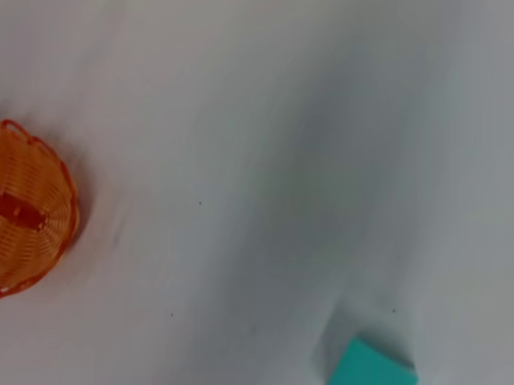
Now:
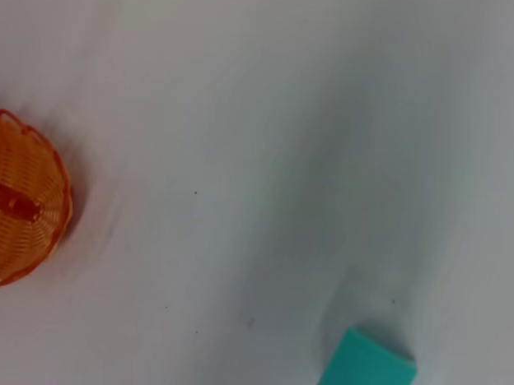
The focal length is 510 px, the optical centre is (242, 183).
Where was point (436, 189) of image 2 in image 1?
[436, 201]
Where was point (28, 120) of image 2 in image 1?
[33, 130]
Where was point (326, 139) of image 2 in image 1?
[328, 151]
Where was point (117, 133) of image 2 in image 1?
[121, 143]
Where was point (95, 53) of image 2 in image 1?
[99, 64]
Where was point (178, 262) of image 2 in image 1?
[182, 271]
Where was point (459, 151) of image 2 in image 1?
[458, 164]
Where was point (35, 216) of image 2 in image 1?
[40, 225]
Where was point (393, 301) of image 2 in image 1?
[394, 309]
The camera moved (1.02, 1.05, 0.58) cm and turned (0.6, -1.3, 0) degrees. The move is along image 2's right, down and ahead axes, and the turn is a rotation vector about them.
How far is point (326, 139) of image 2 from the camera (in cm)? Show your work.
In image 1: (328, 151)
Lens distortion: small
With the camera's turn undone = (328, 151) rotated by (-0.6, 1.3, 0) degrees = (340, 156)
Disparity in y = 156 - 139 = 17 px
Pixels from centre = 156 - 183 = -27 px
Depth = (focal length × move down - pixels from centre × move ahead) / disparity = (510 × 1.05 - (-27) × 0.58) / 17 = (535.5 - (-15.66)) / 17 = 551.16 / 17 = 32.4 cm
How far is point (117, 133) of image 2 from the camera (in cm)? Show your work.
In image 1: (121, 143)
Lens distortion: small
With the camera's turn undone = (121, 143) rotated by (-0.6, 1.3, 0) degrees = (133, 149)
Disparity in x = 133 - 117 = 16 px
Pixels from centre = 133 - 242 = -109 px
Depth = (focal length × move right - pixels from centre × move ahead) / disparity = (510 × 1.02 - (-109) × 0.58) / 16 = (520.2 - (-63.22)) / 16 = 583.42 / 16 = 36.5 cm
